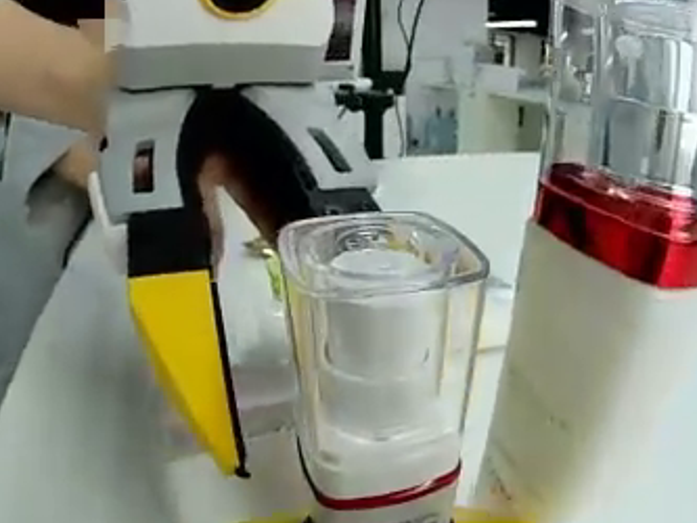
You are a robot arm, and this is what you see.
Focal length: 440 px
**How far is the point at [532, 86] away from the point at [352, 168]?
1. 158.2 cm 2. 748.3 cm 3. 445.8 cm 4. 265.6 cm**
3

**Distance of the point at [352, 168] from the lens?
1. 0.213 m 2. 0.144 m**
2

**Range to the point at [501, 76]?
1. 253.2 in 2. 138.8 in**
2

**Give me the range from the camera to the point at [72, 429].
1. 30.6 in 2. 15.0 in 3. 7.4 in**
3

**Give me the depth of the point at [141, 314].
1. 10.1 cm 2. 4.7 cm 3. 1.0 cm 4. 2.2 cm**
1

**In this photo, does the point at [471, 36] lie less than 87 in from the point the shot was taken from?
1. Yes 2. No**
2

